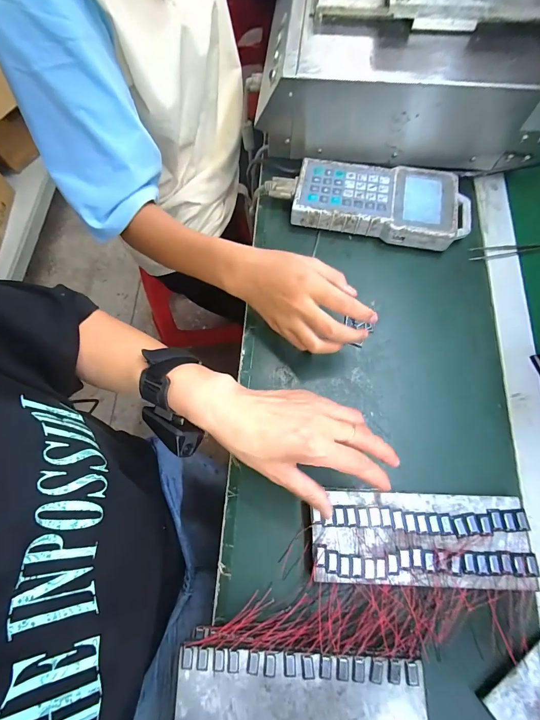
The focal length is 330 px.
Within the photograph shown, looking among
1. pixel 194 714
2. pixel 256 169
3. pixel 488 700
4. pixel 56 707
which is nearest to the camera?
pixel 56 707

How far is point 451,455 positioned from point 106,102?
547mm

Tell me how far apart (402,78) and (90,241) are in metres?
1.248

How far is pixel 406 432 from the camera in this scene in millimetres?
369

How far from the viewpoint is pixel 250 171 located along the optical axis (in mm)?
556

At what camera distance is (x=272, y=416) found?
270 millimetres

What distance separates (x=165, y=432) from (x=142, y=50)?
47.8 centimetres

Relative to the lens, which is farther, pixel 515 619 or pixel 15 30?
pixel 15 30

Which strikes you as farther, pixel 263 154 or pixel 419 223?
pixel 263 154

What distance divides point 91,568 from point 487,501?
0.361m

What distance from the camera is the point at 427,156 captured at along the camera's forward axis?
1.570ft

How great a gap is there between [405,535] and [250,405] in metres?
0.200

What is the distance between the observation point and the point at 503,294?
17.13 inches

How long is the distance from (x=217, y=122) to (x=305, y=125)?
0.666ft

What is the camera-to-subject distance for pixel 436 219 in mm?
440

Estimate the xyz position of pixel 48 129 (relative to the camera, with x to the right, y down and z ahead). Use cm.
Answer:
(-25.9, -26.6, 39.2)

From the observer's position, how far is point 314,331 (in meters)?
0.345

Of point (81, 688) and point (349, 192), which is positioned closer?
point (81, 688)

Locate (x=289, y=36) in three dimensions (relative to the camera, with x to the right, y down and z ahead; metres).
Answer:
(0.021, -0.380, 0.422)

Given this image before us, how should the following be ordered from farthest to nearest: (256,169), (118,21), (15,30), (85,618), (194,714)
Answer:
(256,169) → (118,21) → (15,30) → (194,714) → (85,618)

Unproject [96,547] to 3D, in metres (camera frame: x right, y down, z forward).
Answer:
(-0.136, 0.148, 0.245)

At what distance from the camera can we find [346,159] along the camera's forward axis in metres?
0.486

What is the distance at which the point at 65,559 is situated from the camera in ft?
0.719
